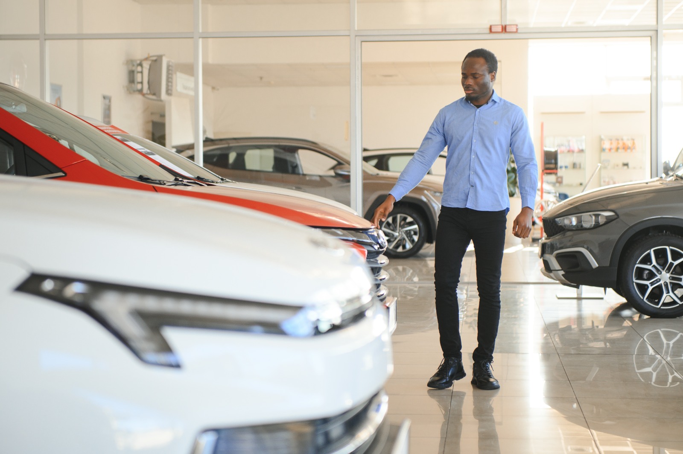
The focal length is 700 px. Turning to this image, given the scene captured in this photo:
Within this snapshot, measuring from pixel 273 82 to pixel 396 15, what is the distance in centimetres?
160

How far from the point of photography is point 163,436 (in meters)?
1.10

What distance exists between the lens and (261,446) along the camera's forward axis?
1.17m

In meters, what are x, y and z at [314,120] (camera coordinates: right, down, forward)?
(-0.31, -1.23, 8.07)

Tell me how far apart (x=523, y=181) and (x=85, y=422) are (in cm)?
299

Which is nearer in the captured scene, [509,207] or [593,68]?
[509,207]

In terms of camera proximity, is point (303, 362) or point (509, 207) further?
point (509, 207)

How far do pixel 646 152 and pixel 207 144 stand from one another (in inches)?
197

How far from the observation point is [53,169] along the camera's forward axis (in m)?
2.84

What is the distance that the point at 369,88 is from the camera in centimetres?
804

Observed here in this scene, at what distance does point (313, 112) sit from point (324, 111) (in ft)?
0.39

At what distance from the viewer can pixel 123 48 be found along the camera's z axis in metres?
8.38

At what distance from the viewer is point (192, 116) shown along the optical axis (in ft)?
27.2

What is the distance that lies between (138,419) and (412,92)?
7.23 m

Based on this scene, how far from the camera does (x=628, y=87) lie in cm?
785

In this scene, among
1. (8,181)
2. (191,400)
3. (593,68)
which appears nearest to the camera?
(191,400)

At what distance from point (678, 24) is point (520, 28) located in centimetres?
166

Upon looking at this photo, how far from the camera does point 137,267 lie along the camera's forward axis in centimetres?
117

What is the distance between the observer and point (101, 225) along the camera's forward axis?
1236mm

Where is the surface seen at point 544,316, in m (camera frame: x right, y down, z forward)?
(1.68, 0.74, 5.78)

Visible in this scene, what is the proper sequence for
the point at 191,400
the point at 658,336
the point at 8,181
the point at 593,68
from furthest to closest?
the point at 593,68
the point at 658,336
the point at 8,181
the point at 191,400

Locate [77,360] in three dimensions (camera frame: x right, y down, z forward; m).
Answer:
(-0.42, 0.21, 1.10)
